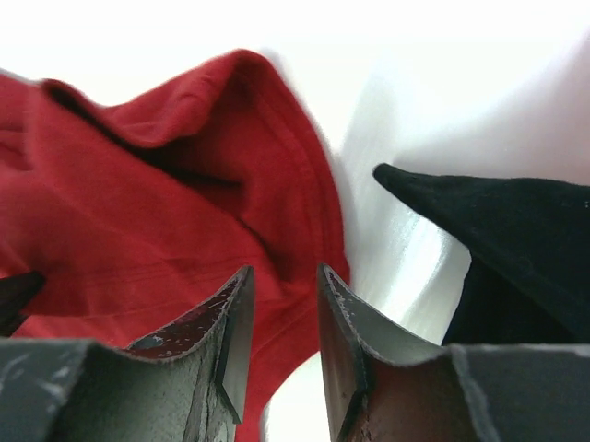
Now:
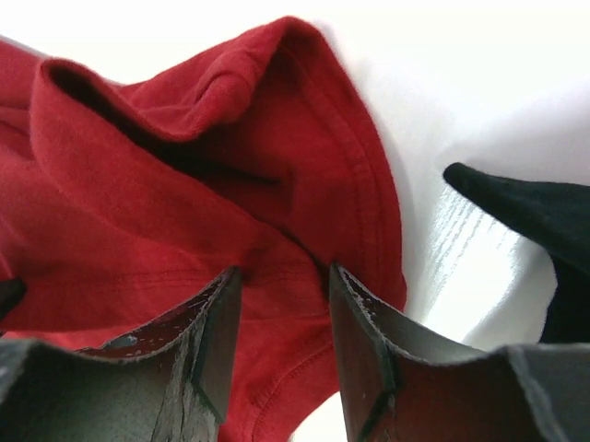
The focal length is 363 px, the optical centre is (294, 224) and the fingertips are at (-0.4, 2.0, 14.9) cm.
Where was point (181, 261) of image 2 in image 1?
[164, 255]
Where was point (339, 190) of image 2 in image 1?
[289, 189]
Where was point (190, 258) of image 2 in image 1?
[172, 252]
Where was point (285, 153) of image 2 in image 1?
[242, 159]
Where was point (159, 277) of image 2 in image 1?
[147, 270]
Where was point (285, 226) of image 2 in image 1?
[245, 221]
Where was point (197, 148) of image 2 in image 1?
[166, 156]
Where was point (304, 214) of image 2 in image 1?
[260, 211]
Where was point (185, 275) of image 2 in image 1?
[169, 267]
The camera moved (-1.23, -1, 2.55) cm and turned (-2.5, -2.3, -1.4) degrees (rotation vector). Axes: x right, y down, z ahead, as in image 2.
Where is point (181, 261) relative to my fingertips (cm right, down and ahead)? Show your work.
Same point in image 1: (164, 255)
Lens distortion: small
With the camera's turn undone = (164, 255) rotated by (2.5, 2.3, 1.4) degrees = (180, 236)
Shift in y = 236 - 261 = -25 px
Pixels from centre = 236 - 224 = 12 px
Depth = (focal length × move down - pixels from centre × move ahead) / shift = (363 × (-1) - 12 × 2.55) / (-25) = (-363 - 30.6) / (-25) = -393.6 / (-25) = 15.7 cm
Right of the camera = (x - centre x) × depth / focal length = (181 - 294) × 15.7 / 363 = -4.9 cm
Down from the camera = (y - centre y) × depth / focal length = (261 - 224) × 15.7 / 363 = 1.6 cm
Offset = (right, down, depth) - fingertips = (-4.9, 1.6, 15.7) - (-0.4, 2.0, 14.9) = (-4.5, -0.4, 0.8) cm
Is that point where the fingertips would close? maybe
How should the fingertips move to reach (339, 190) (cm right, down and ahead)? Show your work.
Same point in image 1: (289, 189)
Lens distortion: small
With the camera's turn undone = (289, 189) rotated by (2.5, 2.3, 1.4) degrees = (305, 173)
Shift in x = 305 - 339 = -34 px
Pixels from centre = 305 - 294 = 11 px
Depth = (focal length × move right - pixels from centre × move ahead) / shift = (363 × (-1.23) - 11 × 2.55) / (-34) = (-446.49 - 28.05) / (-34) = -474.54 / (-34) = 14.0 cm
Right of the camera = (x - centre x) × depth / focal length = (339 - 294) × 14.0 / 363 = 1.7 cm
Down from the camera = (y - centre y) × depth / focal length = (190 - 224) × 14.0 / 363 = -1.3 cm
Offset = (right, down, depth) - fingertips = (1.7, -1.3, 14.0) - (-0.4, 2.0, 14.9) = (2.1, -3.3, -0.9) cm
Is that point where the fingertips would close? no
